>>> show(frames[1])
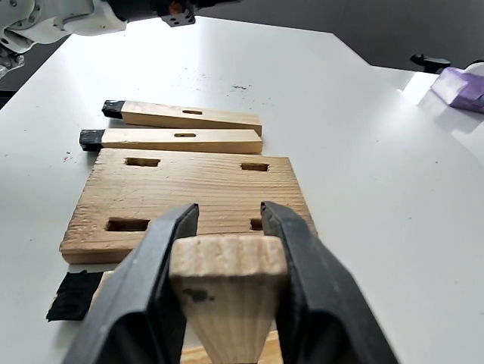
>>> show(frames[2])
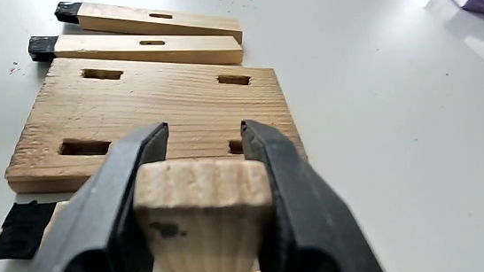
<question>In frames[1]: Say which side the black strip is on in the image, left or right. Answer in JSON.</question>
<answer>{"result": "left"}</answer>
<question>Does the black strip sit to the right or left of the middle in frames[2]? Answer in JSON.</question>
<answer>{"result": "left"}</answer>
